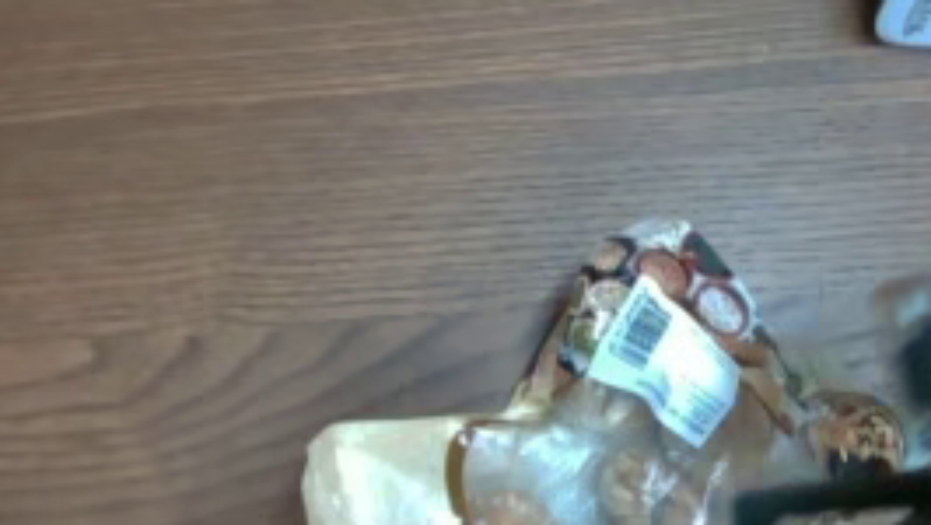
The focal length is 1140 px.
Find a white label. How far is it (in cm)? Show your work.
Location: (659, 358)
Edge pixels: (611, 322), (732, 404)
Size in pixels = sqrt((732 - 611)^2 + (404 - 322)^2) = 146 px
Actual size: about 5.1 cm
Distance from the camera = focal length * actual size / size in pixels = 1140 * 5.1 / 146 = 39.8 cm
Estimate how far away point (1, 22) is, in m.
0.45
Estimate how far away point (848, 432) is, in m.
0.42
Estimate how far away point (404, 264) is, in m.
0.43
